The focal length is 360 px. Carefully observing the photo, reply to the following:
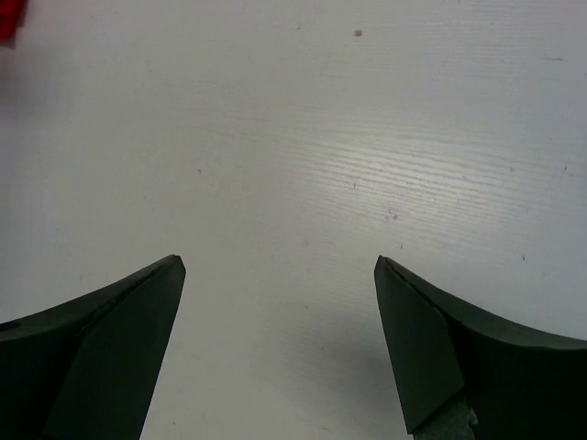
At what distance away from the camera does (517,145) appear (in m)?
0.250

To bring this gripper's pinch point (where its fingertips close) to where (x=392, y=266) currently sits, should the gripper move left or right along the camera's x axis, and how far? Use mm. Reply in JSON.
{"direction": "right", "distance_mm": 42}

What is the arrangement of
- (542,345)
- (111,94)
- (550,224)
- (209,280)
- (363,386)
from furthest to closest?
(111,94)
(209,280)
(363,386)
(550,224)
(542,345)

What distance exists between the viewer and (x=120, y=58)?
15.54 inches

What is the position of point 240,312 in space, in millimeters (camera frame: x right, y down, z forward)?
(-48, 78, 322)

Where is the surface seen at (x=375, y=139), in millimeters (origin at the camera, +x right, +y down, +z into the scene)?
(65, -69, 287)

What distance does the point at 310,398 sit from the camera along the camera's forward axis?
294 mm

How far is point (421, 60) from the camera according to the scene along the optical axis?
0.911 ft

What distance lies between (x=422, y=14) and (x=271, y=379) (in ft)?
1.060

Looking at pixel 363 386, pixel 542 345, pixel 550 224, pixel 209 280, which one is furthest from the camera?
pixel 209 280

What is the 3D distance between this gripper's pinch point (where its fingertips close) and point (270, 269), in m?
0.166

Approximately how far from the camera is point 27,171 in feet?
1.445

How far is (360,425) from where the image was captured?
0.279 metres

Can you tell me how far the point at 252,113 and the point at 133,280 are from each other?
0.249 meters

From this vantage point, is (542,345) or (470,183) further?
(470,183)

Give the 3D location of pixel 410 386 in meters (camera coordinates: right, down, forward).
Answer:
(0.035, 0.048, 0.107)

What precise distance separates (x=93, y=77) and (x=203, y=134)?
17.6 centimetres

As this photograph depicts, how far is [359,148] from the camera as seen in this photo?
0.291 m

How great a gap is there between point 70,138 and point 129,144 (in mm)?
95

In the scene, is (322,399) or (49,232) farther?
(49,232)

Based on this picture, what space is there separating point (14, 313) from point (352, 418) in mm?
420

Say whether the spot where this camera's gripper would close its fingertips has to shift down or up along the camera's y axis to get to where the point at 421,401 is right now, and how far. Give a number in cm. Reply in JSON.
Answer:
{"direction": "down", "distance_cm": 3.1}

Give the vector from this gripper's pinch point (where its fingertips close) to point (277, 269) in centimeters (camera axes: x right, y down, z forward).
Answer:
(-0.8, 2.1, 16.2)

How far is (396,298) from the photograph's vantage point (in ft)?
0.394

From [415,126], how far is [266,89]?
0.449ft

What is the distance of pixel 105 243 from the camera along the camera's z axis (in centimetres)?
38.6
